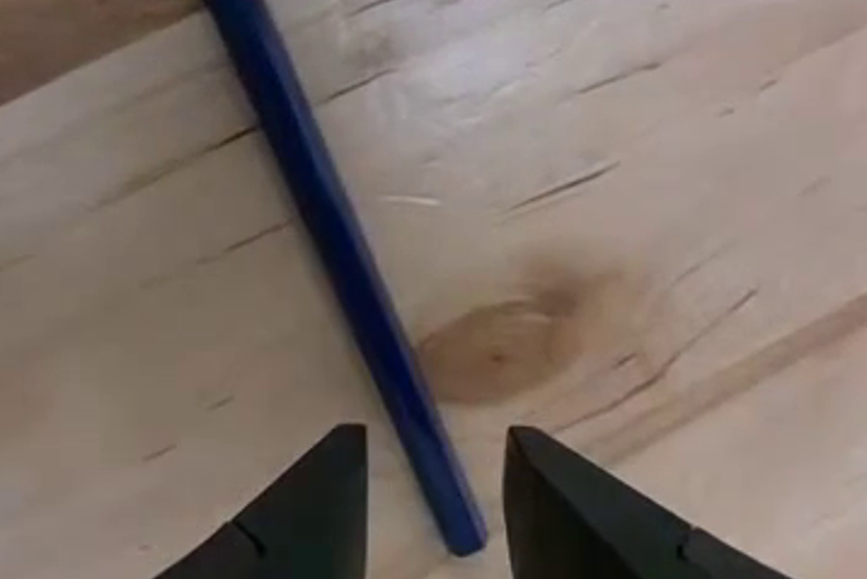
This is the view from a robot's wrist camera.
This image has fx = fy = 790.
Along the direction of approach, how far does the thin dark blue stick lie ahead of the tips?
0.7 inches
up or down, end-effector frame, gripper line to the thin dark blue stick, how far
up by 0.4 inches
